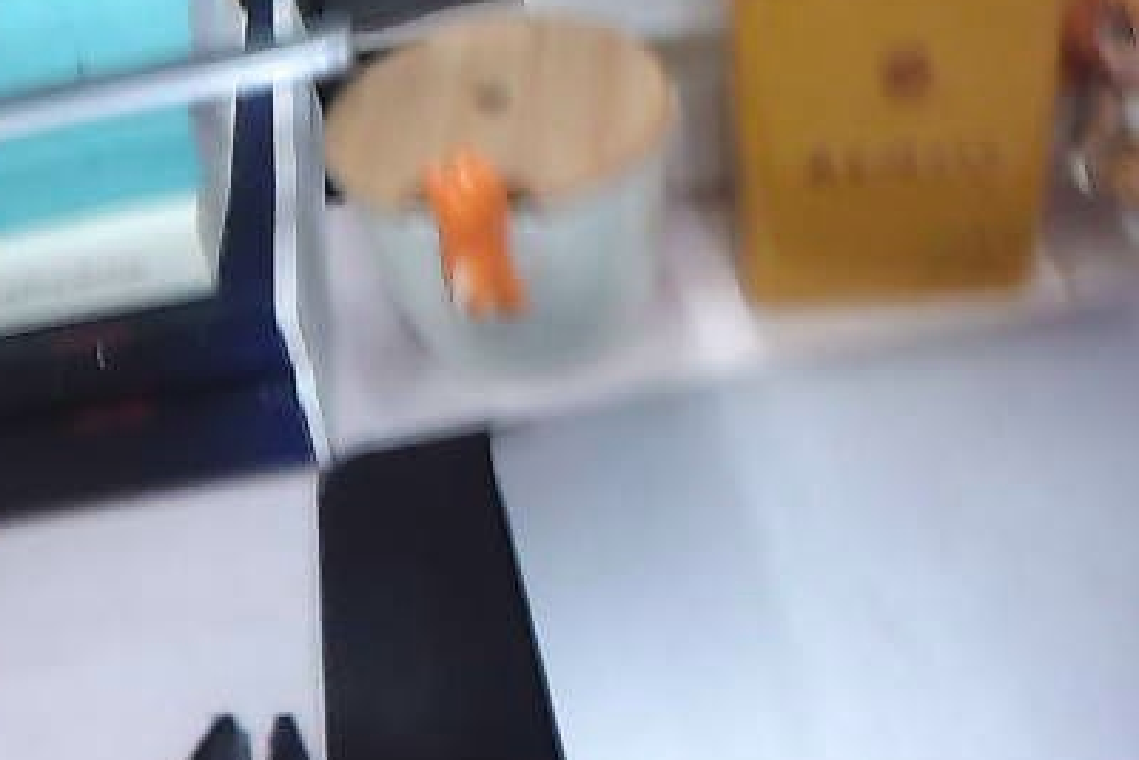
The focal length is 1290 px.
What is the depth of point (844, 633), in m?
0.29
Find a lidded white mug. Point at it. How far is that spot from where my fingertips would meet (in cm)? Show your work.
Where the fingertips would meet: pixel (265, 733), depth ≈ 9.6 cm
Lidded white mug: pixel (499, 223), depth ≈ 33.4 cm
Forward = object depth - fingertip depth = 33.4 - 9.6 = 23.8 cm
Right of the fingertips ≈ 3.8 cm
Down from the fingertips ≈ -3.9 cm
Total distance = √(forward² + right² + down²) = √(23.8² + 3.8² + (-3.9)²) = 24.4 cm
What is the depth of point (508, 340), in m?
0.38
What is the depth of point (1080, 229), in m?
0.40
